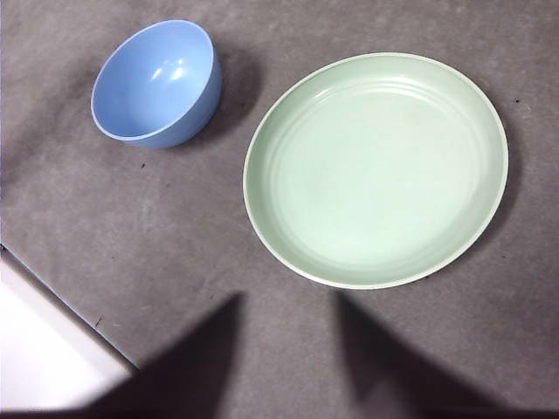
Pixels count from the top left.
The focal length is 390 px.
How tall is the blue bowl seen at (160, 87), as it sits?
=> approx. 5.6 cm
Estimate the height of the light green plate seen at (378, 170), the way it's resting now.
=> approx. 2.4 cm
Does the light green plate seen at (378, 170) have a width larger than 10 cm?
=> yes
